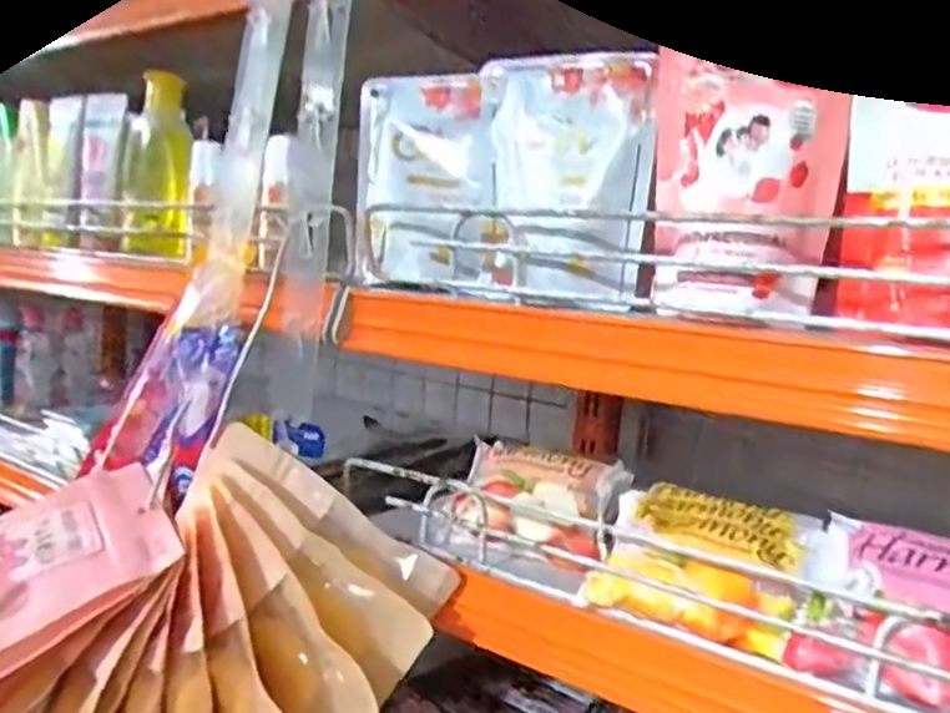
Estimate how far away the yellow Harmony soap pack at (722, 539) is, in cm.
39.5
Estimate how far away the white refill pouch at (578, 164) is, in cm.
38.1
